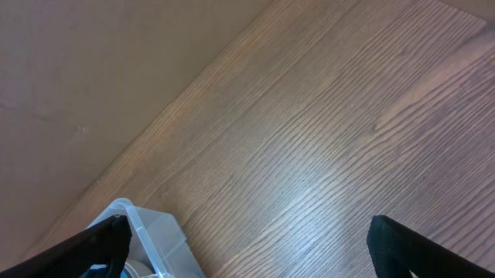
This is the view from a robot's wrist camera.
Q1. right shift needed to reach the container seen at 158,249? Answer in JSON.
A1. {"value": false}

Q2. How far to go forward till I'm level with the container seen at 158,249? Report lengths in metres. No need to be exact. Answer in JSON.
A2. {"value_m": 0.20}

